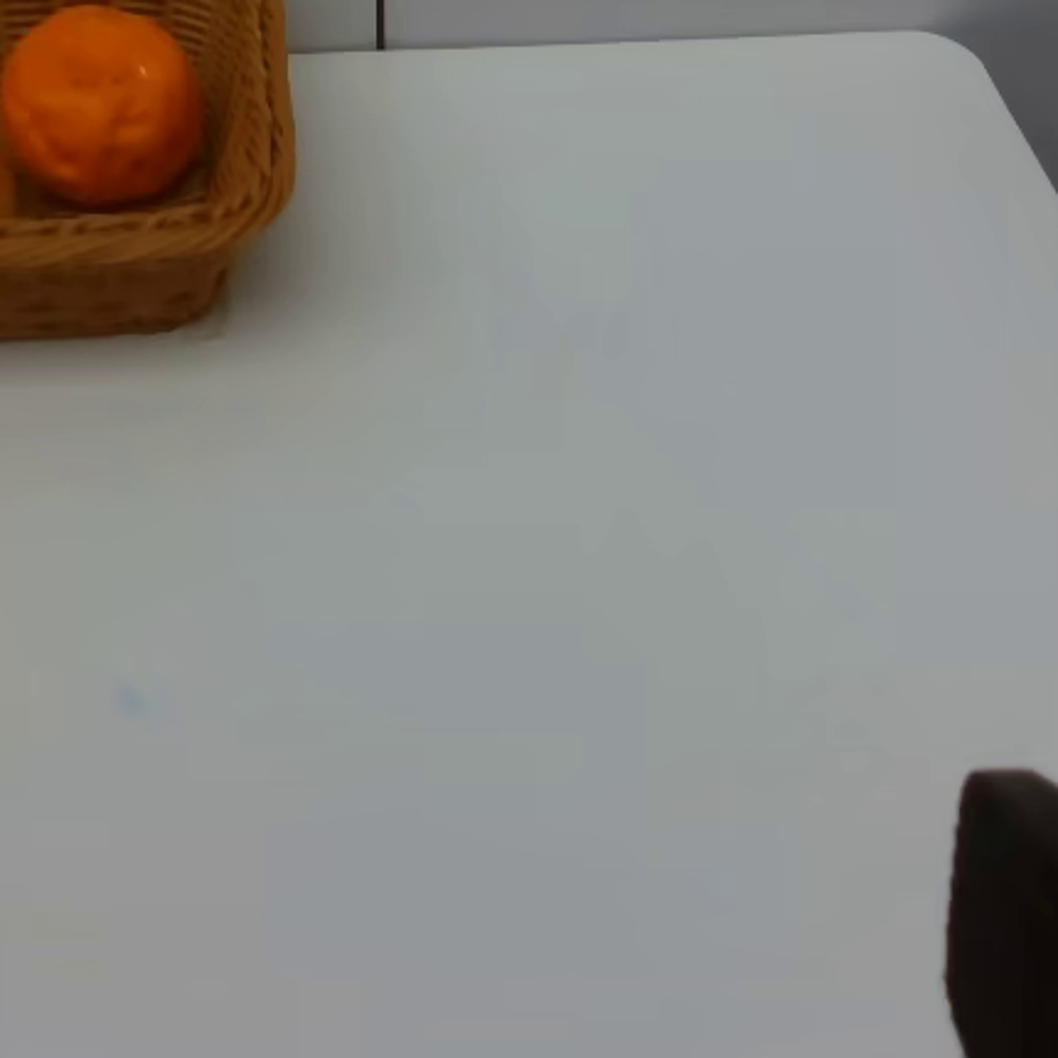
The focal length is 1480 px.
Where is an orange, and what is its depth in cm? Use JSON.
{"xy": [104, 99], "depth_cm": 53.2}
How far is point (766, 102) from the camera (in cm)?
65.4
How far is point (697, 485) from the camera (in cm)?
49.9
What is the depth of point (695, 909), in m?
0.40
